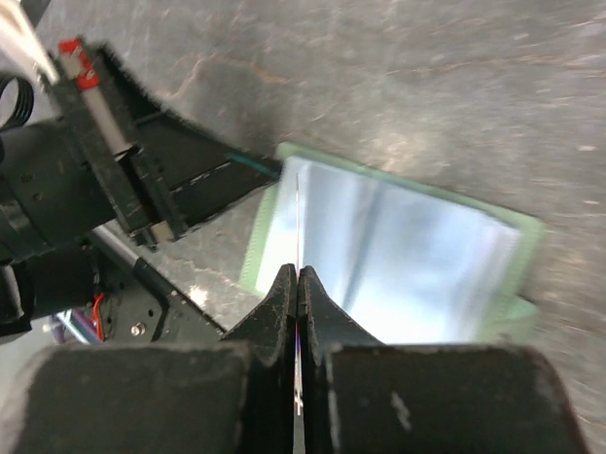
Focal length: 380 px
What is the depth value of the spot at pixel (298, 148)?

24.9 cm

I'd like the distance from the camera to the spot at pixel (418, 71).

21.0 cm

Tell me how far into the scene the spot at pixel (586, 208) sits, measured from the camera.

18.1 cm

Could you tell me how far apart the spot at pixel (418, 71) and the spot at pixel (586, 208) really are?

10.9 cm

